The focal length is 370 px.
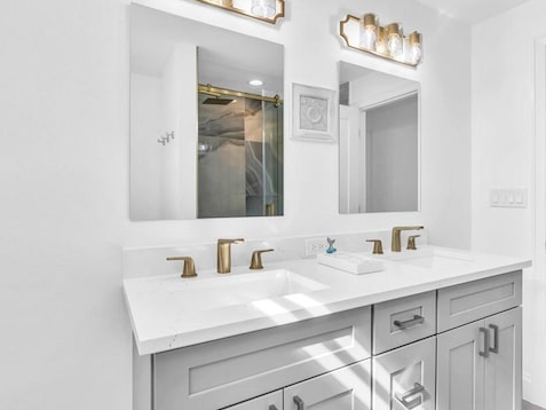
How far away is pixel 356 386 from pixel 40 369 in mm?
968

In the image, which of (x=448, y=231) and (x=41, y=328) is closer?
(x=41, y=328)

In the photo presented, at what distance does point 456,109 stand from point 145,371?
7.39 ft

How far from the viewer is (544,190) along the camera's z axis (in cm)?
199

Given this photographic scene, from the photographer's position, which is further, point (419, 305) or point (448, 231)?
point (448, 231)

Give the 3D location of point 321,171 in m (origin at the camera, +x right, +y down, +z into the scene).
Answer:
(0.23, -0.16, 1.75)

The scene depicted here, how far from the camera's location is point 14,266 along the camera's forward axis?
1190mm

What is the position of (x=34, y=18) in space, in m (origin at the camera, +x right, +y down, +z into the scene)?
(-0.74, -0.58, 1.21)

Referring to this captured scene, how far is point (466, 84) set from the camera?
7.61ft

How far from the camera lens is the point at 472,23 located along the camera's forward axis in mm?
2323

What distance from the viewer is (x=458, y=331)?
1361 mm

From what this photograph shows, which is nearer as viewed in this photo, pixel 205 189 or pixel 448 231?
pixel 205 189

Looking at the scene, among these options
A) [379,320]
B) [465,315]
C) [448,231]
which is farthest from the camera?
[448,231]

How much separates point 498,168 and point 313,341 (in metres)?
1.87

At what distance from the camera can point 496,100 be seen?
221 centimetres

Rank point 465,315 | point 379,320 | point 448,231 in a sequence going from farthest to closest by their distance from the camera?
point 448,231
point 465,315
point 379,320

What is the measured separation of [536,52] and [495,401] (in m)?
1.89

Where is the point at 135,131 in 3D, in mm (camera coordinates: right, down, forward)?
(-484, -264, 1357)

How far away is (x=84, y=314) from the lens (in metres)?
1.27

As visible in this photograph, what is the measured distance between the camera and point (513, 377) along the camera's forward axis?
1.59 m

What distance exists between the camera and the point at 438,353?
1.30 meters

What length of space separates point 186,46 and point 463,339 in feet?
5.12

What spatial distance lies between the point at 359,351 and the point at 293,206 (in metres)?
0.74
